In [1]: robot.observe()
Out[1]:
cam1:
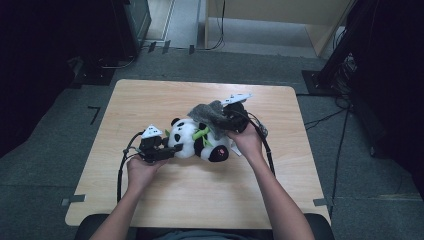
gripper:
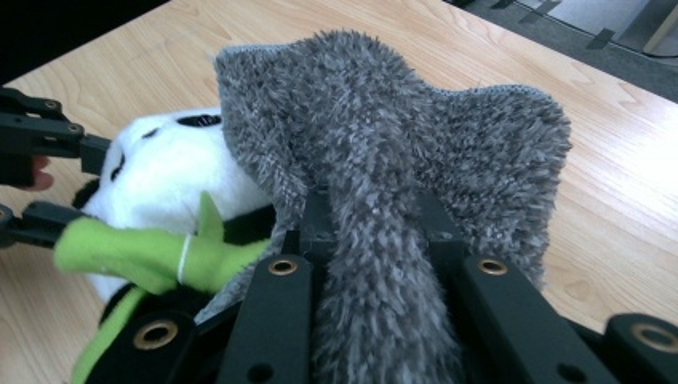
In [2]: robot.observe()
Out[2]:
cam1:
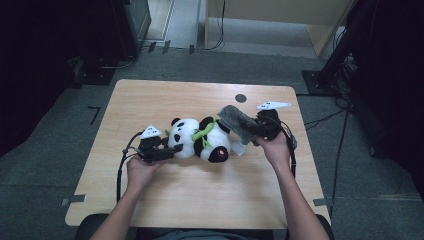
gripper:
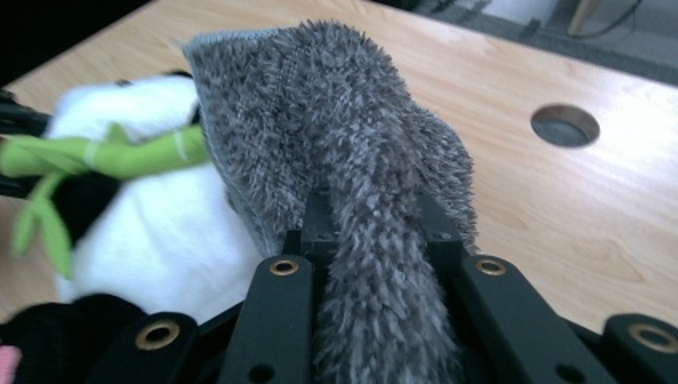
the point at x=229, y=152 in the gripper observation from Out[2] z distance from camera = 3.9 in
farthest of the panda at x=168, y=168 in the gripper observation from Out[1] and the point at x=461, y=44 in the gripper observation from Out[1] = The point at x=461, y=44 in the gripper observation from Out[1]
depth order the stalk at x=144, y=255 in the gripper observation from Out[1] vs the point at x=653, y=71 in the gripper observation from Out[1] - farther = The point at x=653, y=71 in the gripper observation from Out[1]
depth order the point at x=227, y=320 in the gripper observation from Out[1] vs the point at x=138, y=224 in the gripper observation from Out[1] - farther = The point at x=138, y=224 in the gripper observation from Out[1]
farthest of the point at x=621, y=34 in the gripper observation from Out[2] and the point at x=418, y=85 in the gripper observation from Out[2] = The point at x=621, y=34 in the gripper observation from Out[2]
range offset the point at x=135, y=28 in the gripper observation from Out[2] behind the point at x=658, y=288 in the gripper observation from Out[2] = 10.4 in
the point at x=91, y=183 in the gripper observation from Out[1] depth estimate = 8.3 in
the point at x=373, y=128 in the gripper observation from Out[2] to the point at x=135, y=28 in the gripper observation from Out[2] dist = 20.2 in
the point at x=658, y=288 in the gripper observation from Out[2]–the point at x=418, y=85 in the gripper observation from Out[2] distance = 9.1 in
